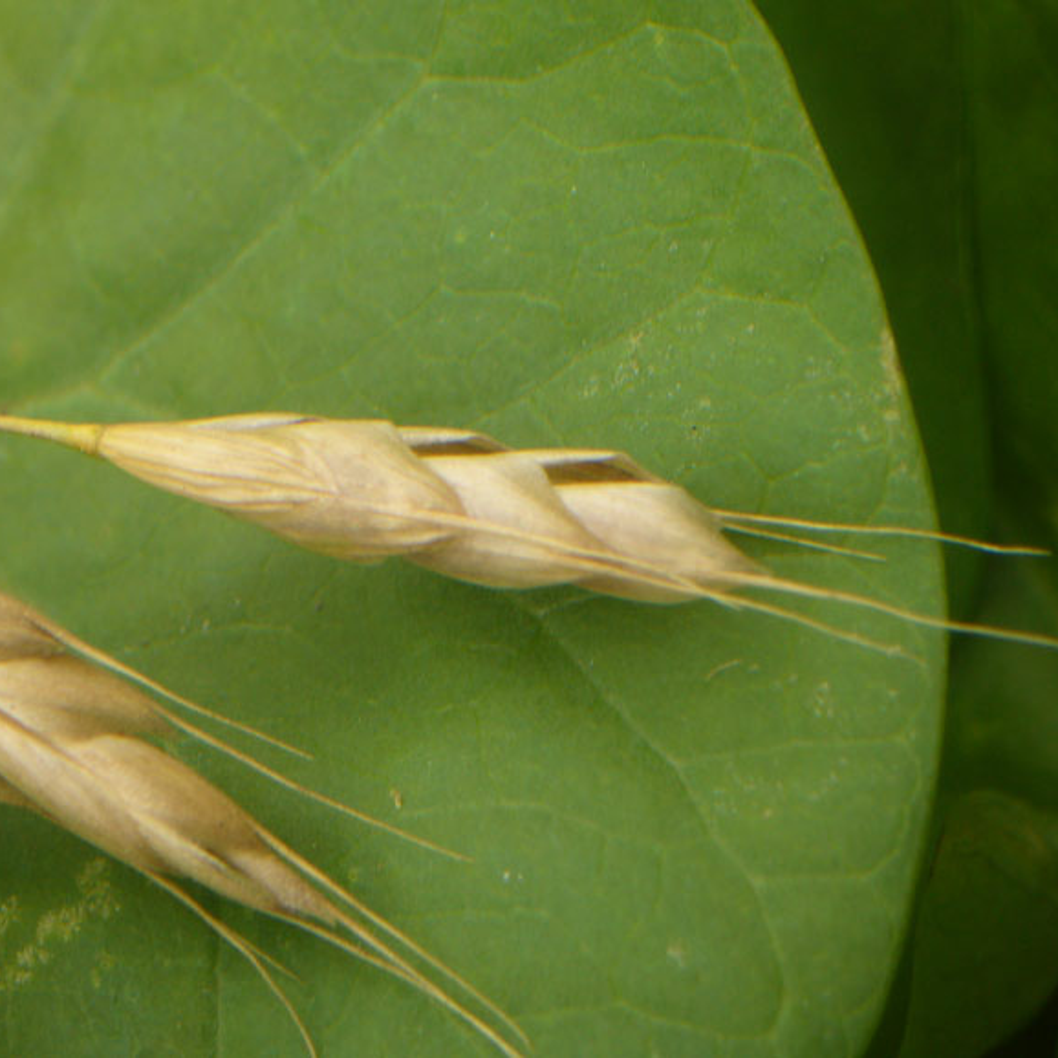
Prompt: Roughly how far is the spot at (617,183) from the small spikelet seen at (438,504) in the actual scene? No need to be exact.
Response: 1 cm

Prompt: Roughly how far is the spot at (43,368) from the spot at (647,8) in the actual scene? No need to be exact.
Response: 2 cm

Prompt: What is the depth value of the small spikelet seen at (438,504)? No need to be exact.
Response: 5 cm

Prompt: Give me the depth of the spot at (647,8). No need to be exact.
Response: 5 cm

